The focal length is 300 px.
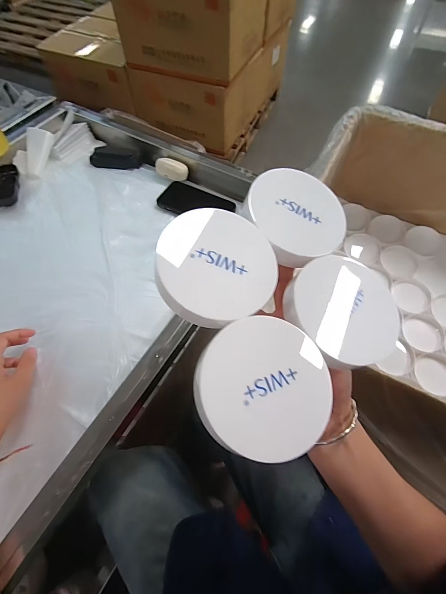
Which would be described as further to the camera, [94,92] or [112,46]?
[94,92]

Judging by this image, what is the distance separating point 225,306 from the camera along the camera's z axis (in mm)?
179

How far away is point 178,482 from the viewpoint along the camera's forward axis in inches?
22.12

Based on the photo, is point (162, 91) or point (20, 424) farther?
point (162, 91)

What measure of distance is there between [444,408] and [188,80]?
1.608 metres

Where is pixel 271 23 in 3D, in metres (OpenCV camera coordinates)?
(0.251, -1.411, 1.540)

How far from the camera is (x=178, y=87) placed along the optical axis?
4.739 ft

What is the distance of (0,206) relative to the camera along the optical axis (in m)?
0.588

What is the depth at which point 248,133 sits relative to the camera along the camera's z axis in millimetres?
1802

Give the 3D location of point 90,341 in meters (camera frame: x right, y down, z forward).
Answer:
(-0.203, 0.068, 0.457)

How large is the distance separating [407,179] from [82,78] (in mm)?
1769

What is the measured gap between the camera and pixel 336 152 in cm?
51.4

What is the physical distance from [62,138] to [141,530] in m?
0.800

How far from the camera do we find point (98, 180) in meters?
0.638

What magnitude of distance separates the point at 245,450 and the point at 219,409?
23 mm

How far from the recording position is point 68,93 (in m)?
1.744

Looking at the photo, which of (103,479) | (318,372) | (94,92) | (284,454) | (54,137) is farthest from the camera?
(94,92)

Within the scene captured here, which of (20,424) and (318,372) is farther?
(20,424)

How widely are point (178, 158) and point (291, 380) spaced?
0.595m

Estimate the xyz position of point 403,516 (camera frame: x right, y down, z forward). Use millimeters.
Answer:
(152, 185, 252)

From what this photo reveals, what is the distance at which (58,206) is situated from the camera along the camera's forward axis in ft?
1.960

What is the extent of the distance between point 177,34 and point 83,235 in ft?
3.959

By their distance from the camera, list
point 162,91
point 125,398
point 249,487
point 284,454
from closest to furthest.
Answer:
point 284,454
point 125,398
point 249,487
point 162,91
